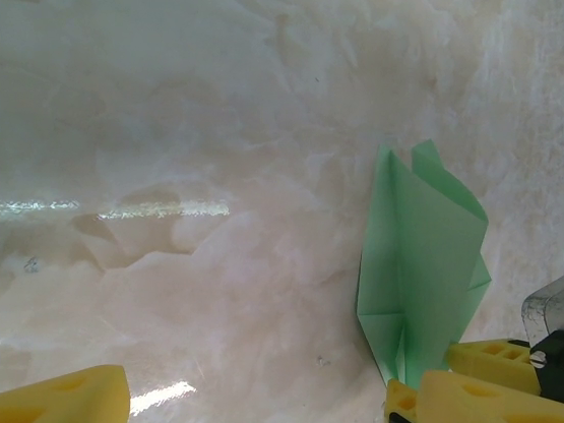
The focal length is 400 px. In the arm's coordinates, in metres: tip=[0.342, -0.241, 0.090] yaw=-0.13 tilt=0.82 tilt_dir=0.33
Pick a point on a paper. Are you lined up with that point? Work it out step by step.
Paper: pixel (423, 276)
Going straight down, the gripper lands at: (135, 315)
Error right in the picture: about 0.166 m
Error up in the picture: about -0.006 m (as if seen from straight overhead; perspective puts the point's pixel above the landing spot)
Picture right, in the arm's axes = (cos(yaw), sin(yaw)) = (cos(-0.13), sin(-0.13)) = (0.992, -0.130)
Picture up, in the arm's axes = (-sin(yaw), cos(yaw)) = (0.130, 0.992)
Move = error right * picture right + error up * picture up = 0.166 * (0.992, -0.130) + (-0.006) * (0.130, 0.992) = (0.164, -0.028) m
New position = tip + move = (0.342, -0.241) + (0.164, -0.028) = (0.506, -0.269) m
Distance to move = sqrt(0.164^2 + (-0.028)^2) = 0.166 m
Lined up (within 0.02 m)? 0.166 >= 0.02, so no
